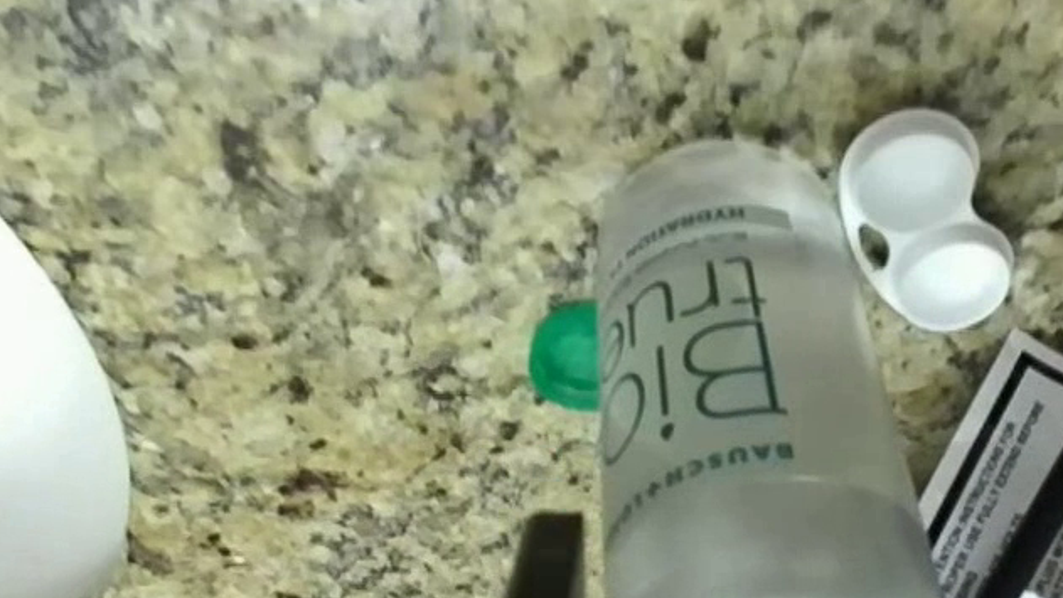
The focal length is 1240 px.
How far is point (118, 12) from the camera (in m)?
0.258
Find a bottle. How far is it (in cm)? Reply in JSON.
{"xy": [772, 593], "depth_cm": 19.7}
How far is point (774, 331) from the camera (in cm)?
23.6
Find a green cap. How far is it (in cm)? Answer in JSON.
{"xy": [561, 349], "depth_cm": 32.7}
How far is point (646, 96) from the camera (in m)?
0.279
